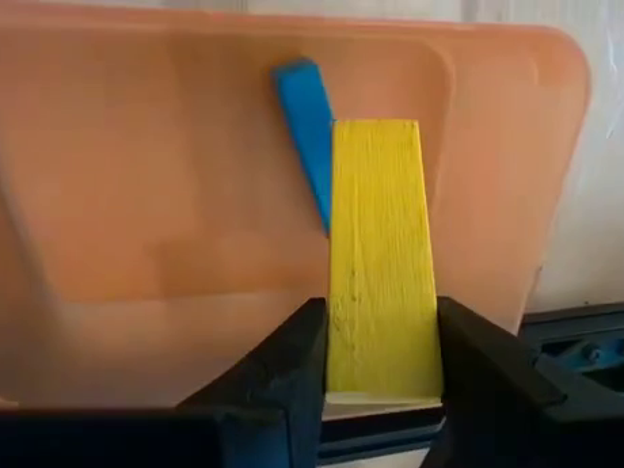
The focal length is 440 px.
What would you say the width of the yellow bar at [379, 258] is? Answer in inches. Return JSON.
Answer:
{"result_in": 0.9}
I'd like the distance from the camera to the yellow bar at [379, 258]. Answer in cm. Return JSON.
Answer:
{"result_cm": 10.2}
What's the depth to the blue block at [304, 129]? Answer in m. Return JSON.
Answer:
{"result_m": 0.159}
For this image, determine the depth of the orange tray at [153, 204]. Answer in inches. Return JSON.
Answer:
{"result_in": 6.8}
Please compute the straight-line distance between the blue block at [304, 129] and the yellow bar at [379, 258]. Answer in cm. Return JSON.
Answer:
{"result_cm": 7.6}
